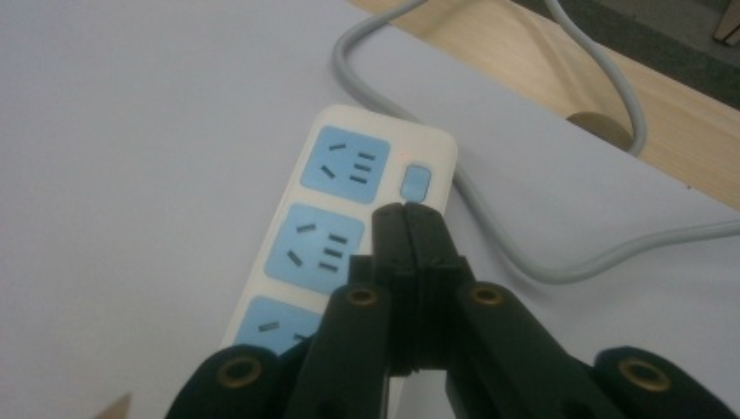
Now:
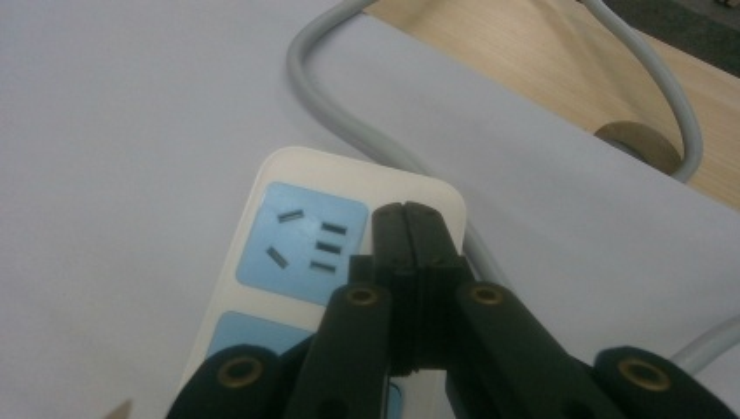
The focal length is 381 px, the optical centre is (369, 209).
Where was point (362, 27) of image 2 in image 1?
[387, 34]
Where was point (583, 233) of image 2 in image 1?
[547, 182]
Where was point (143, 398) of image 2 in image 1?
[227, 273]
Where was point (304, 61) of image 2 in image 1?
[345, 56]
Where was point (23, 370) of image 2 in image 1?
[147, 250]
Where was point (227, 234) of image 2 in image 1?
[287, 170]
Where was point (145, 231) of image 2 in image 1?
[229, 165]
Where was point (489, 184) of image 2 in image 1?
[478, 145]
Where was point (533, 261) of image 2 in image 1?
[508, 199]
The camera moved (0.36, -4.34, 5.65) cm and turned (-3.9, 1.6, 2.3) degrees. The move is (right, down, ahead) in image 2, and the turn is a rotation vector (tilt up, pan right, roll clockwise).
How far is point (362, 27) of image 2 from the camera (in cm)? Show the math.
Same point in image 1: (387, 34)
Lens distortion: small
Corrected for the turn = (387, 34) rotated by (3.9, -1.6, -2.3) degrees = (369, 1)
Disparity in y = 1 − 27 = -26 px
Pixels from centre = 1 − 209 = -208 px
Depth = (focal length × move down − pixels from centre × move ahead) / disparity = (381 × (-4.34) − (-208) × 5.65) / (-26) = (-1653.54 − (-1175.2)) / (-26) = -478.34 / (-26) = 18.4 cm
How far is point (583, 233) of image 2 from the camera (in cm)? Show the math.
Same point in image 1: (547, 182)
Lens distortion: small
Corrected for the turn = (547, 182) rotated by (3.9, -1.6, -2.3) degrees = (534, 149)
Disparity in y = 149 − 233 = -84 px
Pixels from centre = 149 − 209 = -60 px
Depth = (focal length × move down − pixels from centre × move ahead) / disparity = (381 × (-4.34) − (-60) × 5.65) / (-84) = (-1653.54 − (-339)) / (-84) = -1314.54 / (-84) = 15.6 cm
